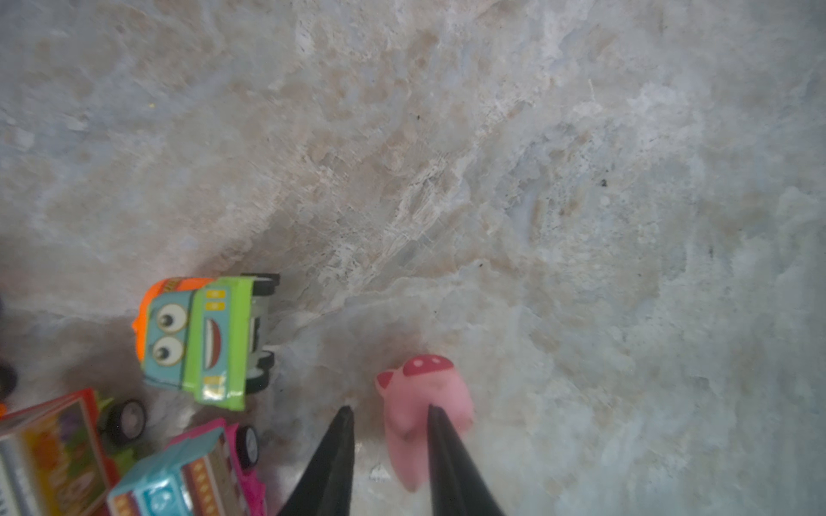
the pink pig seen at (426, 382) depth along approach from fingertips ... 0.6 cm
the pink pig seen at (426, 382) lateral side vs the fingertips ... right
